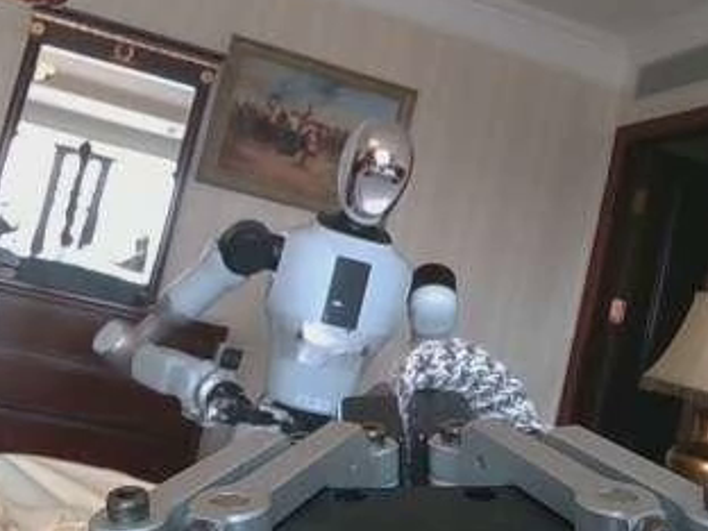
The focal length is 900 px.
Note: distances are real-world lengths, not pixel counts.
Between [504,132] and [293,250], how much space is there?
2.253 m

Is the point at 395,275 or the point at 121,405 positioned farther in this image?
the point at 121,405

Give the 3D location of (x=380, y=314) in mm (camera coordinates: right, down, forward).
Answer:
(54, 97, 1836)

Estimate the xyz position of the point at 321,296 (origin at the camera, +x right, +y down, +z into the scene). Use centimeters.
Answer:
(-6.5, 5.9, 180.3)

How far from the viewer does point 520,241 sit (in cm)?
389.0

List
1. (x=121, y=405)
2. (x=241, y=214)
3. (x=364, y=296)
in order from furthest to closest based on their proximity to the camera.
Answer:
1. (x=241, y=214)
2. (x=121, y=405)
3. (x=364, y=296)

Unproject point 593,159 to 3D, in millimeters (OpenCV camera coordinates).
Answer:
(1071, -475, 3983)

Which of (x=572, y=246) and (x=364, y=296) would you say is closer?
(x=364, y=296)

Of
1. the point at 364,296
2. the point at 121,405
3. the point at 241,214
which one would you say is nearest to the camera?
the point at 364,296

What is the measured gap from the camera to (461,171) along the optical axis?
382.0 cm

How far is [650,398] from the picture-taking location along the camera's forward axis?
3.788 meters

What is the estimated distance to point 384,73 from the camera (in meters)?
3.723

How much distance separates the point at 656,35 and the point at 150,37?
212.1 cm

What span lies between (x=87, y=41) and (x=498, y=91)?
5.658 feet

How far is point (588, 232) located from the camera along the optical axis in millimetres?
3975

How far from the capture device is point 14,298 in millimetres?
2905

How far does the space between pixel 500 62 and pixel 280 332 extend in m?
2.393

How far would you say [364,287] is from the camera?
1.814 meters

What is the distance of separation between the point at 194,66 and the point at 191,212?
0.569m

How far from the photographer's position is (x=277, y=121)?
3.586 m

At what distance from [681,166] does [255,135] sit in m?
1.867

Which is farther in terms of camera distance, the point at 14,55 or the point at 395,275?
the point at 14,55

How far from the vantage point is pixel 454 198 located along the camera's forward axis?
381.1 centimetres
